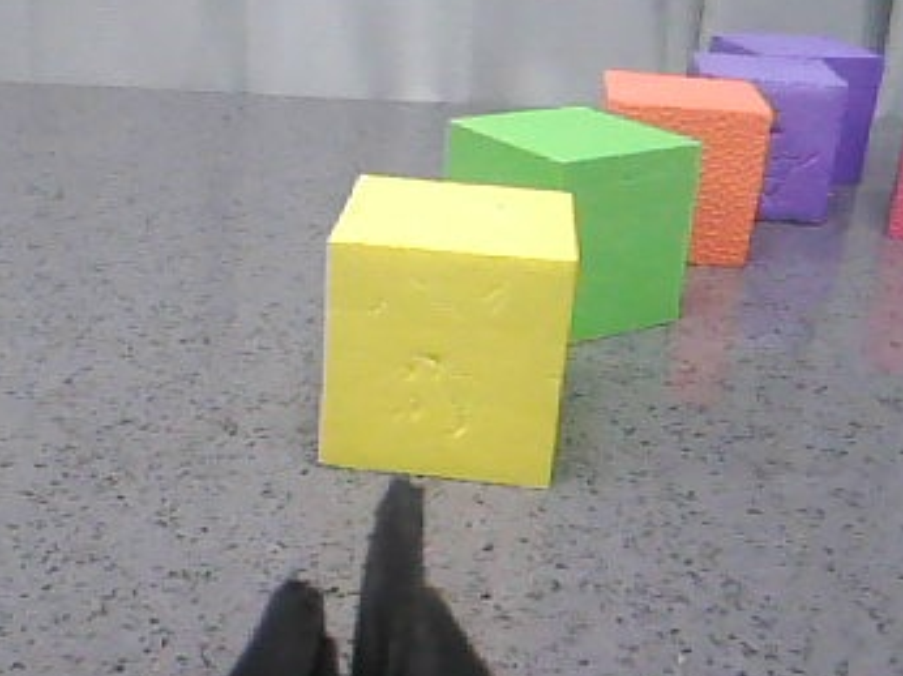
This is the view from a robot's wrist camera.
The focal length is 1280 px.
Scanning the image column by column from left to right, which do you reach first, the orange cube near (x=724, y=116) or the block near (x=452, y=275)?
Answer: the block
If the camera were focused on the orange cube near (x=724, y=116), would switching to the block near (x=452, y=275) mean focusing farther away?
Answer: no
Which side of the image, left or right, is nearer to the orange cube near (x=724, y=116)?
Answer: right
